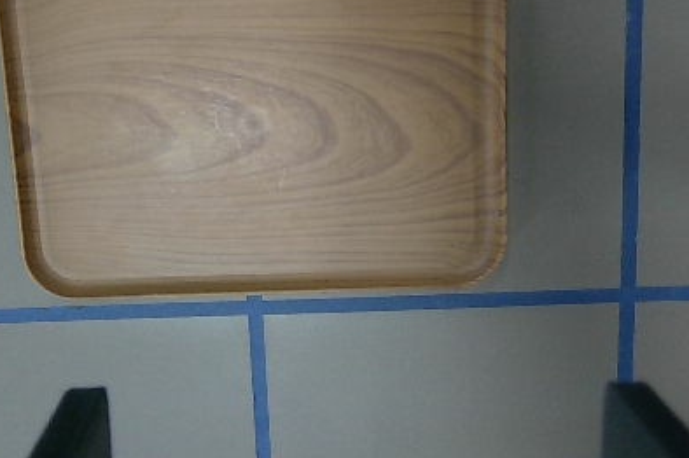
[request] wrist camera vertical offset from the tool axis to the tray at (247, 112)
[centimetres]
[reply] A correction of 1.9 cm up.
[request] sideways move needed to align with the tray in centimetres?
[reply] Looks like 4.1 cm to the left.
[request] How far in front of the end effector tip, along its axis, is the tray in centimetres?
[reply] 35.7 cm ahead.
